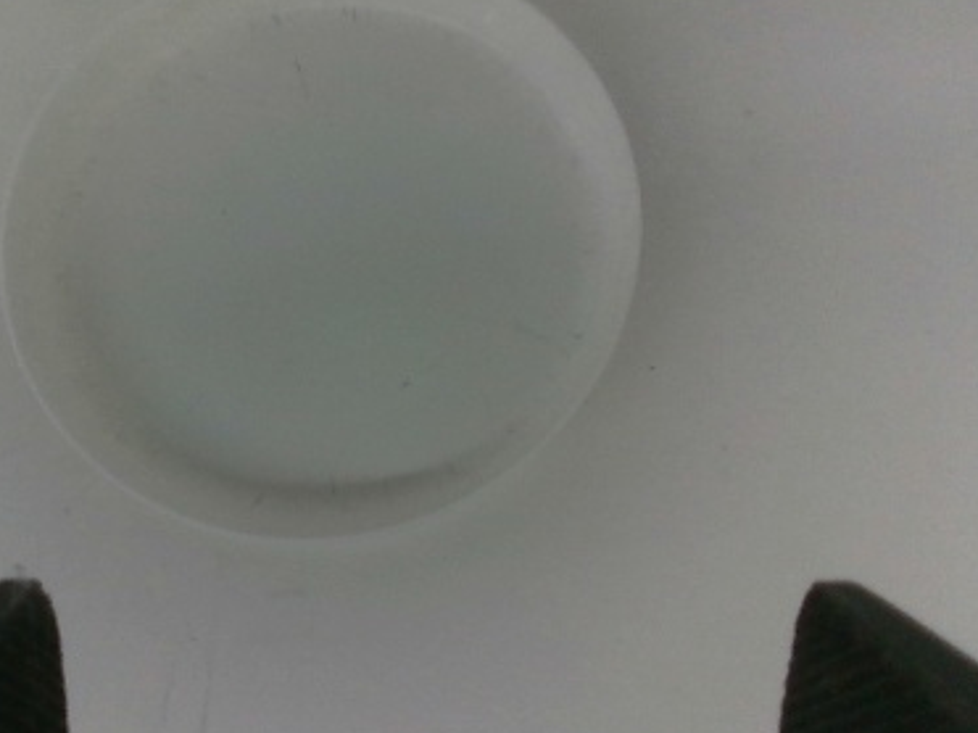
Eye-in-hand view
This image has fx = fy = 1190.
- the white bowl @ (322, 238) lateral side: Left
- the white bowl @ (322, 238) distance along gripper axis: 25.9 cm
